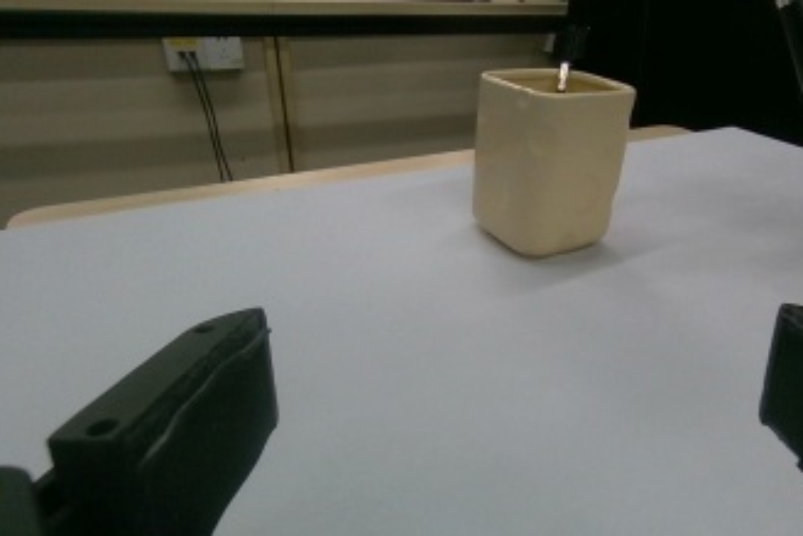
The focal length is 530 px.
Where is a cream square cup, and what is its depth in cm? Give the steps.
Pixel: (549, 133)
Endpoints: (542, 254), (557, 91)
Size in pixels = sqrt((557 - 542)^2 + (254 - 91)^2) = 164 px
Actual size ≈ 10.4 cm
Distance from the camera = focal length * actual size / size in pixels = 530 * 10.4 / 164 = 33.6 cm
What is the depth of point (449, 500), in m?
0.198
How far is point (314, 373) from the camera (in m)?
0.255
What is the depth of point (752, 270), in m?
0.367
